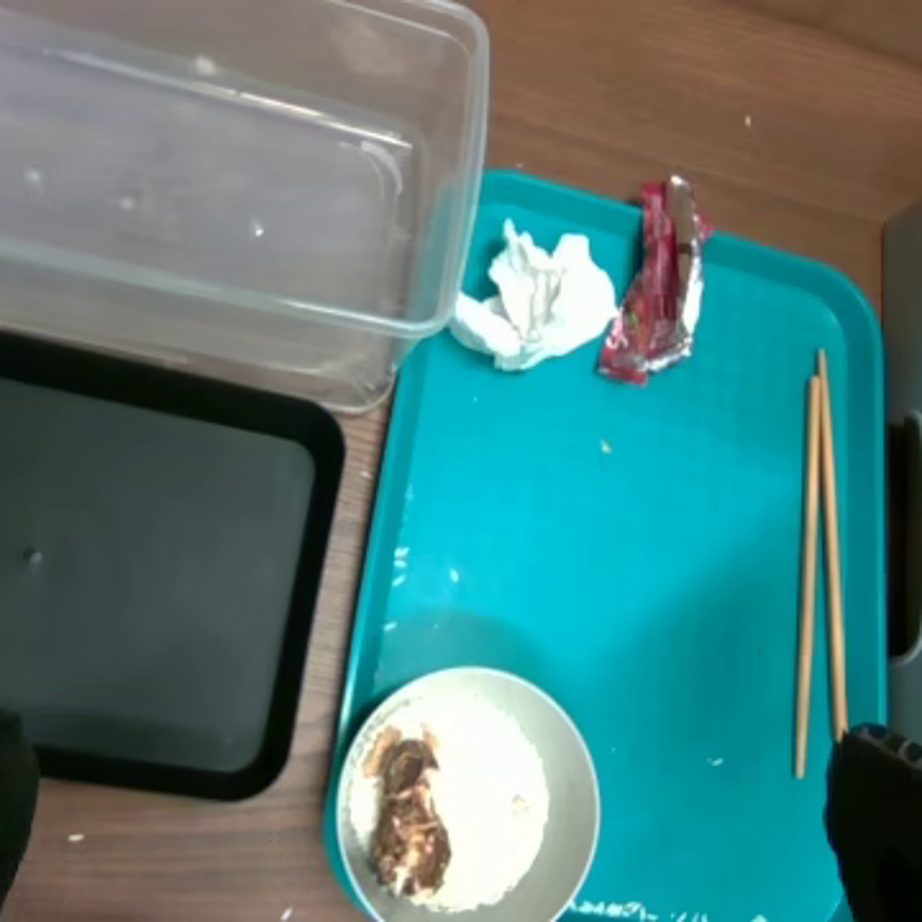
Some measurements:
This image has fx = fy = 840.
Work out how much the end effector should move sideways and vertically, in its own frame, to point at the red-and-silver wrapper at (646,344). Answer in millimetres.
Shift 122 millimetres right and 78 millimetres down.
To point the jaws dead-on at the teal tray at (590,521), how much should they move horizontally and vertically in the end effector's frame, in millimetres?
You'd move 86 millimetres right and 161 millimetres down.
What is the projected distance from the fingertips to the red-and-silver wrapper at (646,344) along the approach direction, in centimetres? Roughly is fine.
Estimated 39 centimetres.
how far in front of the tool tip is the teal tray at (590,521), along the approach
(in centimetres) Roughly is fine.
Around 33 centimetres forward.
